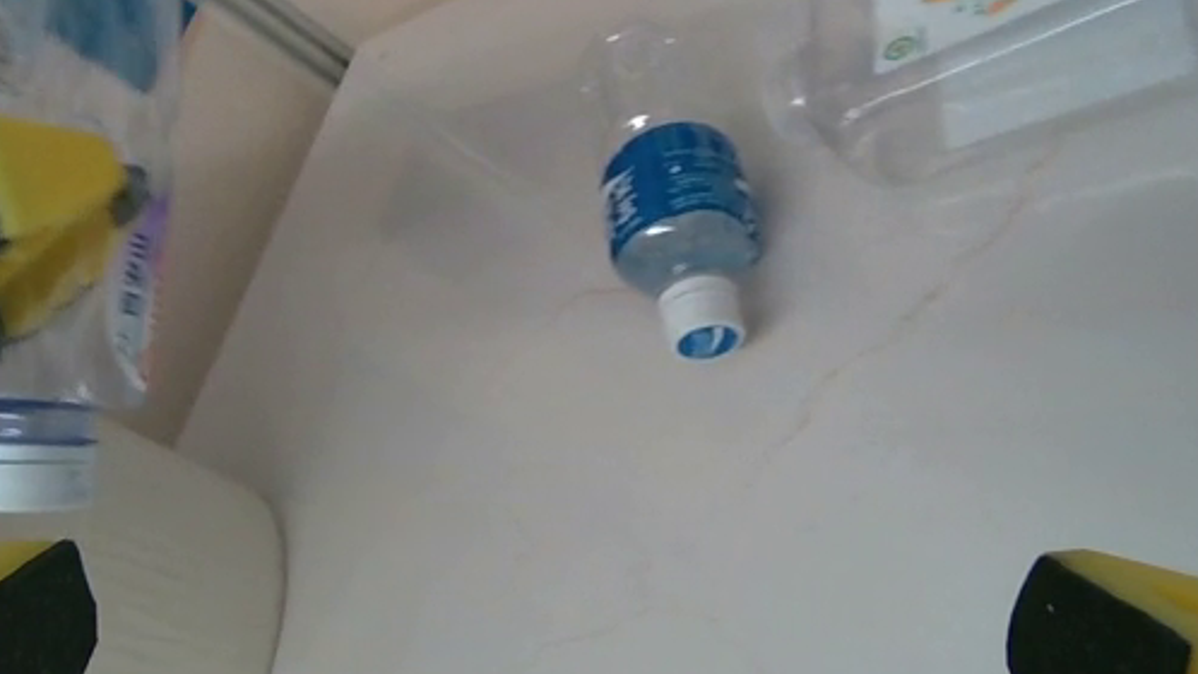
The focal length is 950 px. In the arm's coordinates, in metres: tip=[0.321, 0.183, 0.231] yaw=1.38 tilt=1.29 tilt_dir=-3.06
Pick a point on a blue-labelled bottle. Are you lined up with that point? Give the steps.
Blue-labelled bottle: at (681, 210)
Spot straight below the gripper: below the image
Gap right in the image ≈ -0.079 m
Gap up in the image ≈ 0.219 m
Image right, in the arm's axes = (cos(yaw), sin(yaw)) = (cos(1.38), sin(1.38)) = (0.190, 0.982)
Image up, in the arm's axes = (-sin(yaw), cos(yaw)) = (-0.982, 0.190)
Move = gap right × image right + gap up × image up = -0.079 × (0.190, 0.982) + 0.219 × (-0.982, 0.190) = (-0.230, -0.036) m
Goal = tip + move = (0.321, 0.183) + (-0.230, -0.036) = (0.091, 0.147) m
Distance to move = √((-0.230)² + (-0.036)²) = 0.233 m
Lined up (within 0.02 m)? 0.233 ≥ 0.02, so no
